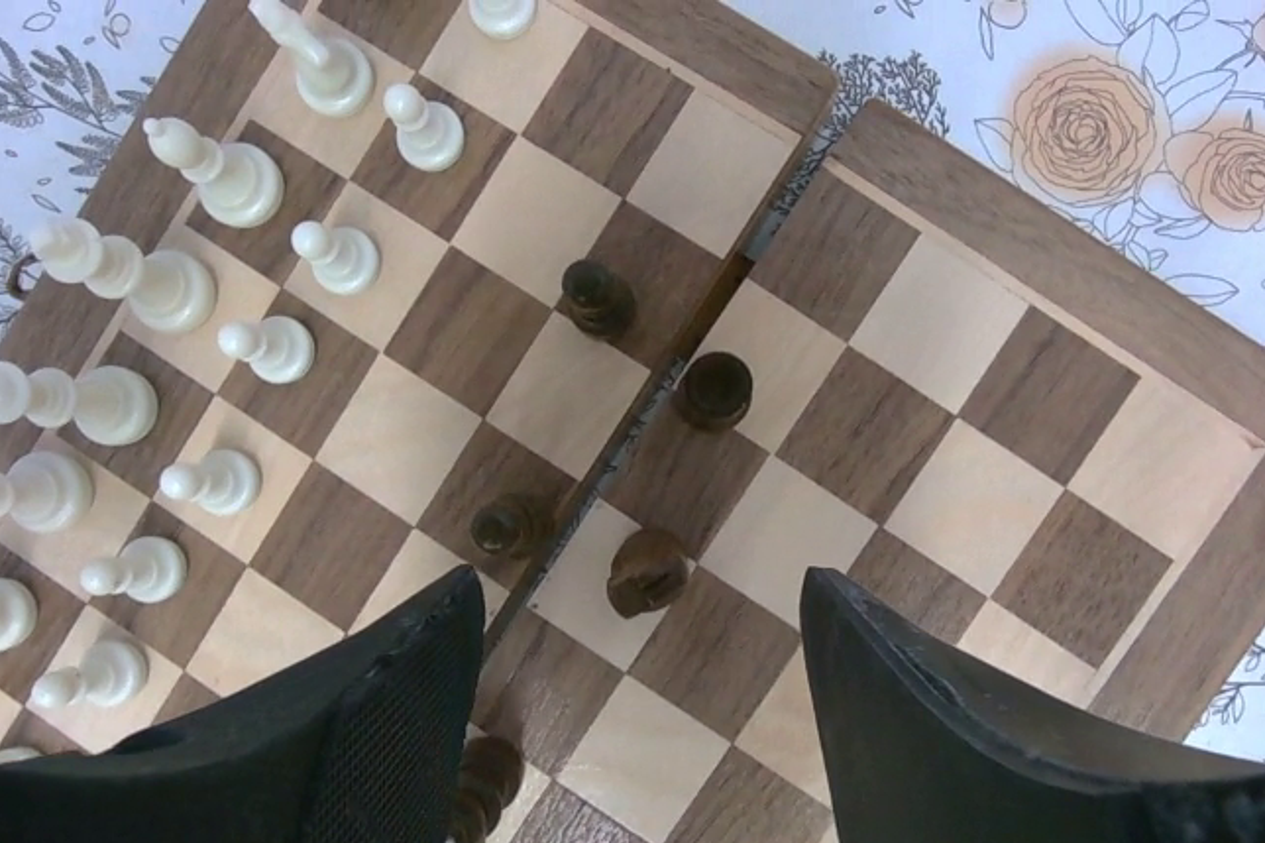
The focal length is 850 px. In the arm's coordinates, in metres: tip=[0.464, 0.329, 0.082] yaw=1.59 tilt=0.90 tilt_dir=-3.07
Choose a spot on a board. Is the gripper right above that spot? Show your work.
Board: at (1024, 447)
Where the gripper would land: (653, 572)
Offset right in the image ≈ 0.084 m
Offset up in the image ≈ 0.027 m
Image right, in the arm's axes = (cos(yaw), sin(yaw)) = (cos(1.59), sin(1.59)) = (-0.019, 1.000)
Image up, in the arm's axes = (-sin(yaw), cos(yaw)) = (-1.000, -0.019)
Move = offset right * image right + offset up * image up = 0.084 * (-0.019, 1.000) + 0.027 * (-1.000, -0.019) = (-0.029, 0.083) m
New position = tip + move = (0.464, 0.329) + (-0.029, 0.083) = (0.435, 0.412) m
Length of the move = sqrt((-0.029)^2 + 0.083^2) = 0.088 m
Lined up (within 0.02 m)? 0.088 >= 0.02, so no
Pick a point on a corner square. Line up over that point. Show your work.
Corner square: at (1083, 578)
Where the gripper would land: (653, 572)
Offset right in the image ≈ 0.097 m
Offset up in the image ≈ -0.003 m
Image right, in the arm's axes = (cos(yaw), sin(yaw)) = (cos(1.59), sin(1.59)) = (-0.019, 1.000)
Image up, in the arm's axes = (-sin(yaw), cos(yaw)) = (-1.000, -0.019)
Move = offset right * image right + offset up * image up = 0.097 * (-0.019, 1.000) + (-0.003) * (-1.000, -0.019) = (0.001, 0.097) m
New position = tip + move = (0.464, 0.329) + (0.001, 0.097) = (0.465, 0.426) m
Length of the move = sqrt(0.001^2 + 0.097^2) = 0.097 m
Lined up before the move (within 0.02 m)? 0.097 >= 0.02, so no
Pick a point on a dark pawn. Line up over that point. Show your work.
Dark pawn: at (596, 293)
Where the gripper would land: (653, 572)
Offset right in the image ≈ -0.012 m
Offset up in the image ≈ 0.057 m
Image right, in the arm's axes = (cos(yaw), sin(yaw)) = (cos(1.59), sin(1.59)) = (-0.019, 1.000)
Image up, in the arm's axes = (-sin(yaw), cos(yaw)) = (-1.000, -0.019)
Move = offset right * image right + offset up * image up = -0.012 * (-0.019, 1.000) + 0.057 * (-1.000, -0.019) = (-0.057, -0.013) m
New position = tip + move = (0.464, 0.329) + (-0.057, -0.013) = (0.407, 0.316) m
Length of the move = sqrt((-0.057)^2 + (-0.013)^2) = 0.058 m
Lined up before the move (within 0.02 m)? 0.058 >= 0.02, so no
